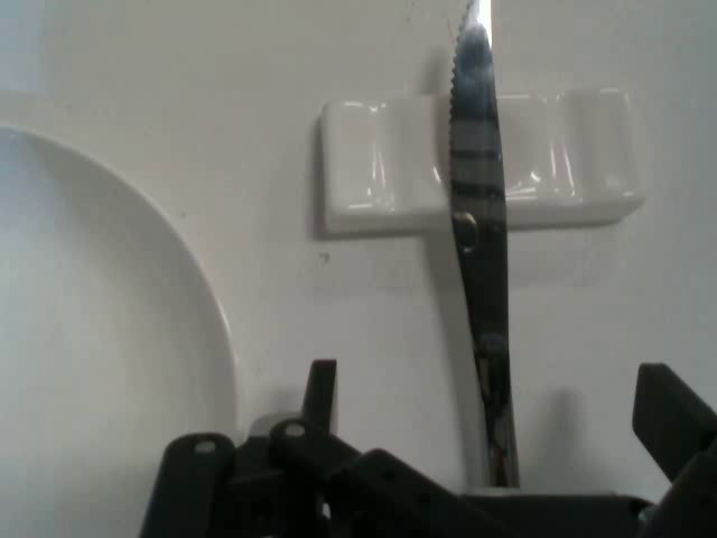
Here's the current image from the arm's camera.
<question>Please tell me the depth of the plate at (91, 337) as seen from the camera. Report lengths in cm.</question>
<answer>21.1 centimetres or so.</answer>
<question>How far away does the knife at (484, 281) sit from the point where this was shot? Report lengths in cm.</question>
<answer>Depth: 21.1 centimetres.</answer>
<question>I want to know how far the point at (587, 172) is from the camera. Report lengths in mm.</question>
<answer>I'd say 212 millimetres.</answer>
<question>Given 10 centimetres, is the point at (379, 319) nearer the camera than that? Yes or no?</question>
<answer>No</answer>
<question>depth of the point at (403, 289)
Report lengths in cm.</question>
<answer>22.0 centimetres.</answer>
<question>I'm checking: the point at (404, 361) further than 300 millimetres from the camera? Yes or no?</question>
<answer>No</answer>
